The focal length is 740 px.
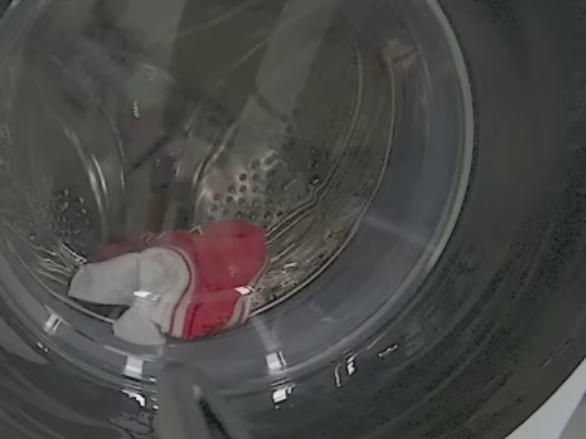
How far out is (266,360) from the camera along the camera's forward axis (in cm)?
50.4

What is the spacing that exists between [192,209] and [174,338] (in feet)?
0.314

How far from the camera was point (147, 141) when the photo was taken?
0.464 m

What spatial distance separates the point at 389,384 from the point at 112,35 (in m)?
0.263

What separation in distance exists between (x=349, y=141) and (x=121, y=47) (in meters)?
0.146

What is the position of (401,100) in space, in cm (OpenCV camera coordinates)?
(5.5, -6.4, 44.3)

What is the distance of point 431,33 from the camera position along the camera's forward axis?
414 mm

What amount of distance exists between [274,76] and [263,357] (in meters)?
0.185

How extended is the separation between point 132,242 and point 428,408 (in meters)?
0.209

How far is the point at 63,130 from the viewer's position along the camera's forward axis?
0.433 m

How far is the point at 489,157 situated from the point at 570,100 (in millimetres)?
44

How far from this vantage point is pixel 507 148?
434 mm

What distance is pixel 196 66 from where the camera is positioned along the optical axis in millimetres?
442

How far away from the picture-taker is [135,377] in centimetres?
46.4

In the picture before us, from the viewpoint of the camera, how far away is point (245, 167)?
1.600 feet

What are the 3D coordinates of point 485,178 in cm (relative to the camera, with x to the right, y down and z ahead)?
(9.6, -2.1, 44.1)

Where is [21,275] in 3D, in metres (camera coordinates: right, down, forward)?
(-0.166, 0.035, 0.438)

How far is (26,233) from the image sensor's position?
0.442 m
